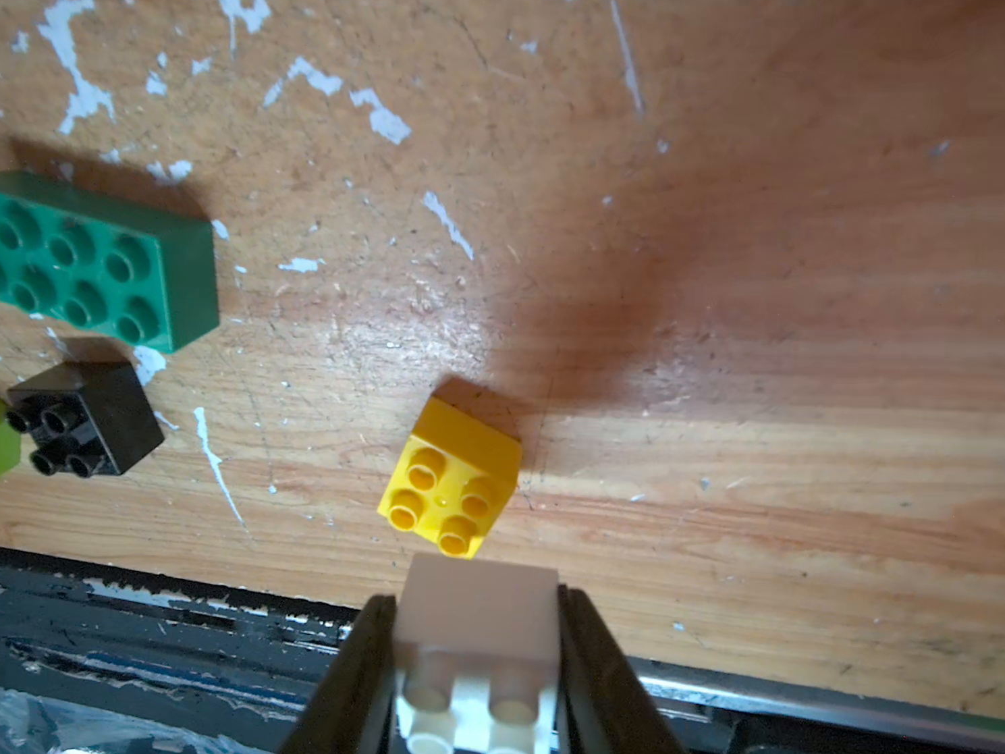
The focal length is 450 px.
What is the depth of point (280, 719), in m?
0.25
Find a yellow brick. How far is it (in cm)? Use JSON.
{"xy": [452, 484], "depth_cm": 12.8}
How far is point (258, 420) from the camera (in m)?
0.16
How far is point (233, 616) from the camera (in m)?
0.22
